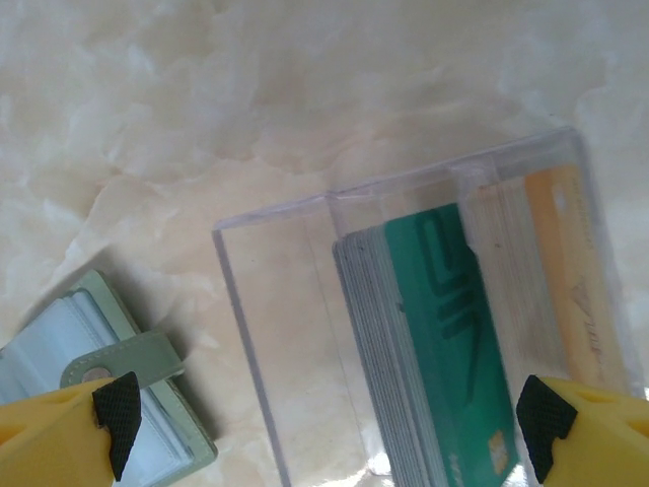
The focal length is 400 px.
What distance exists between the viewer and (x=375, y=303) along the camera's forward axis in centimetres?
10.5

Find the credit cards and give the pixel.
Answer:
(447, 326)

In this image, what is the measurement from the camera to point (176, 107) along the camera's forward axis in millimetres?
178

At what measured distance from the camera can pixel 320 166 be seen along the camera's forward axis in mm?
166

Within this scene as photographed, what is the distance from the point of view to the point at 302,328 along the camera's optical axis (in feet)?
0.57

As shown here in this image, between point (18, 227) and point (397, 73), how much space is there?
0.662 feet

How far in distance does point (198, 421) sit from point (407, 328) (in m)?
0.13

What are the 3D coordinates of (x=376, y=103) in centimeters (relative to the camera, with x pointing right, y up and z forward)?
(2.1, 5.7, 15.8)

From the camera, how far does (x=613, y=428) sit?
6.5 centimetres

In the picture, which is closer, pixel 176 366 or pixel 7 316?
pixel 176 366

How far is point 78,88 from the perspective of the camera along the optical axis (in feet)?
0.62

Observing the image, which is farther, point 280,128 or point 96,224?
point 96,224

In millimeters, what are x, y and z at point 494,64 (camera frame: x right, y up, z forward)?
(63, 68, 147)

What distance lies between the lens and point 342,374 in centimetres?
17.2

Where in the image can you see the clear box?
(274, 336)

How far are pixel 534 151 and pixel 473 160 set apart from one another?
22mm

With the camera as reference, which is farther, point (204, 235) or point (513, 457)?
point (204, 235)

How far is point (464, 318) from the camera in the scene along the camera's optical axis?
0.12 m

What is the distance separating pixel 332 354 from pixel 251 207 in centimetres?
7.3
